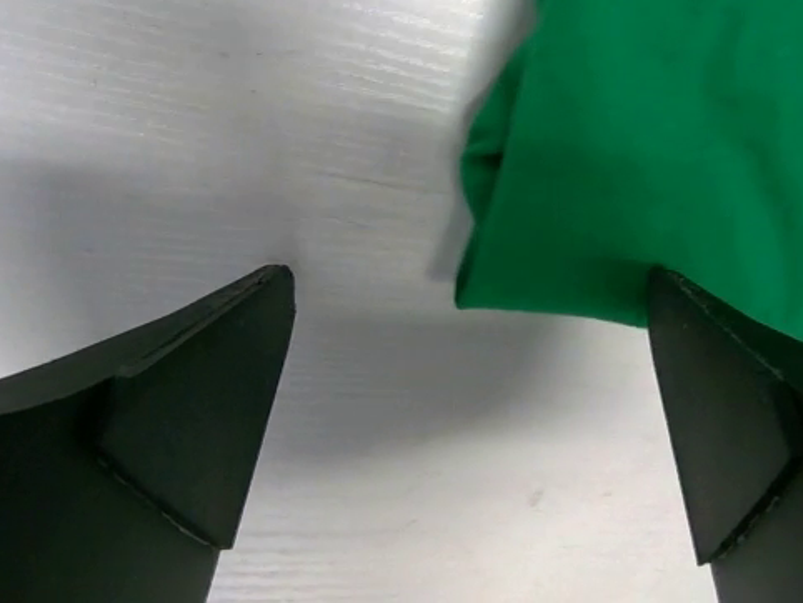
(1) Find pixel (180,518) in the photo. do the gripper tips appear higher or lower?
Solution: The gripper tips are higher in the photo.
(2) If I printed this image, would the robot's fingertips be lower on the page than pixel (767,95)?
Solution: Yes.
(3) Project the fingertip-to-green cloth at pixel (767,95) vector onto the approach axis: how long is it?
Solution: It's 4.6 cm.
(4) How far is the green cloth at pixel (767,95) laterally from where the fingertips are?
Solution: 7.6 cm right to line up with the green cloth at pixel (767,95).
